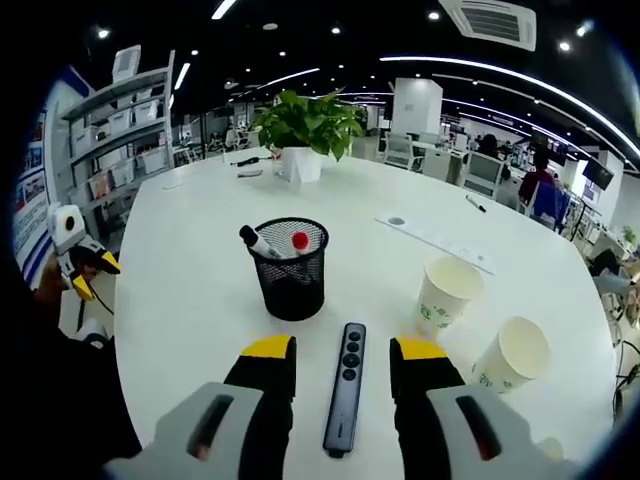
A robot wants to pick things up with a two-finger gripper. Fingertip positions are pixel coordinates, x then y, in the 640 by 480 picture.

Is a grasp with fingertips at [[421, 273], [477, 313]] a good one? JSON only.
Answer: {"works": true}

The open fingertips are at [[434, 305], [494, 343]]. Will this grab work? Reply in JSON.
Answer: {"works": false, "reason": "finger_hits_object"}

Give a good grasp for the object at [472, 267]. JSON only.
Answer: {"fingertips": [[415, 277], [478, 311]]}

